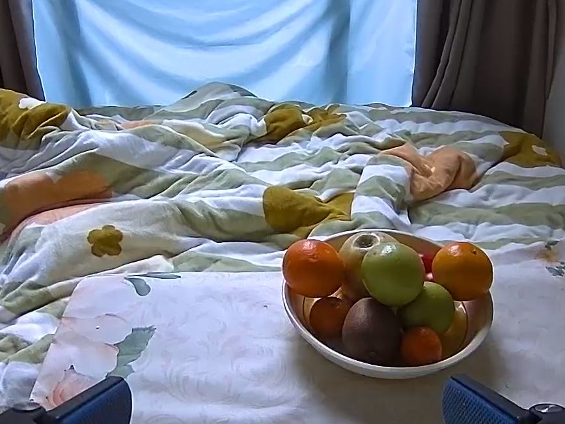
Which is more close to camera, the white bowl at x=476, y=337 or the blue cloth at x=221, y=11?
Answer:
the white bowl
Which is more close to camera, the rumpled flowered quilt at x=91, y=206 or the green apple at x=392, y=273?
Answer:
the green apple
How wide does the hand have to open to take the brown kiwi at x=371, y=330? Round it.
Answer:
around 5 centimeters
What's the range from the camera to the brown kiwi at x=371, y=330? Round it.
Answer:
around 39 centimeters
What's the camera's distance to the floral white board at x=221, y=402? Round it.
Answer:
around 39 centimeters
Is the breadth of the green apple at x=392, y=273 smaller than 4 centimeters?
Answer:
no
How far apart, point to point, are the blue cloth at x=221, y=11 and the green apple at x=392, y=273? Round it.
Answer:
around 136 centimeters
